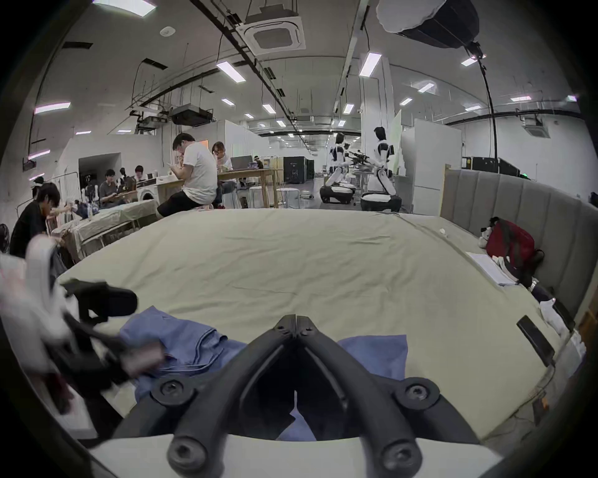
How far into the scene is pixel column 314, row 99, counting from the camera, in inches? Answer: It's about 253 inches away.
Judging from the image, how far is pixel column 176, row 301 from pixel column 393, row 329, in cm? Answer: The distance is about 44 centimetres.
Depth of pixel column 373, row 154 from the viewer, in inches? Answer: That's 104 inches.
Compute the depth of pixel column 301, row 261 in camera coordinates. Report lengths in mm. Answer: Maybe 485 millimetres.
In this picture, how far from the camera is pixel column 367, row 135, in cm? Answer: That's 483 centimetres.
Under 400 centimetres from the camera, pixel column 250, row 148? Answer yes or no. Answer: no
